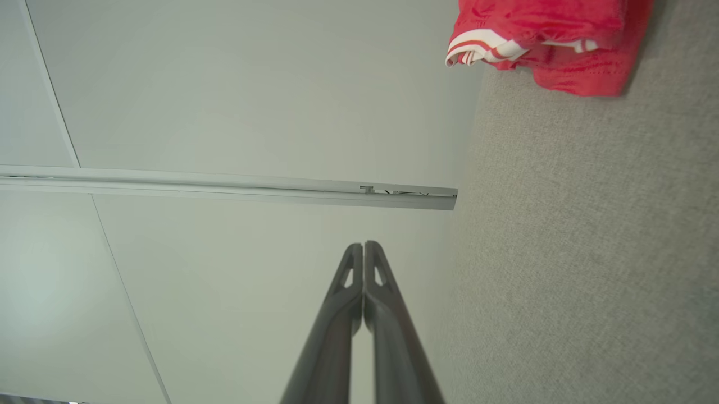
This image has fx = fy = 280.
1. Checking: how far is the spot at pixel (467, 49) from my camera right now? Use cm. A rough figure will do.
23 centimetres, roughly.
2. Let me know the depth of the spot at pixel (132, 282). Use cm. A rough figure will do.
Maybe 92 centimetres.
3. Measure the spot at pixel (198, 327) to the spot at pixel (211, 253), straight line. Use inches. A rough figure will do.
13 inches or so.
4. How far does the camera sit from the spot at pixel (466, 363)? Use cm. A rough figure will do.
Close to 31 centimetres.
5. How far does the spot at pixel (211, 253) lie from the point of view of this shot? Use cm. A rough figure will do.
Depth: 86 centimetres.
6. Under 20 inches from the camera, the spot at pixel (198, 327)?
No.
